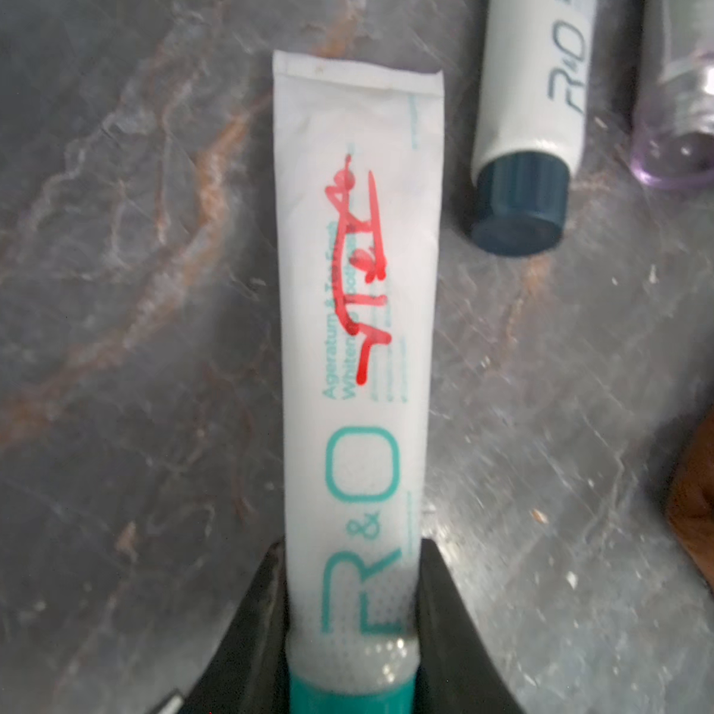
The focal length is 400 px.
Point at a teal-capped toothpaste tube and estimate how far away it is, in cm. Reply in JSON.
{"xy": [357, 278], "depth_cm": 9.2}
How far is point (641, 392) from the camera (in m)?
0.156
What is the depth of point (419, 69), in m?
0.139
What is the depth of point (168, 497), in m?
0.110
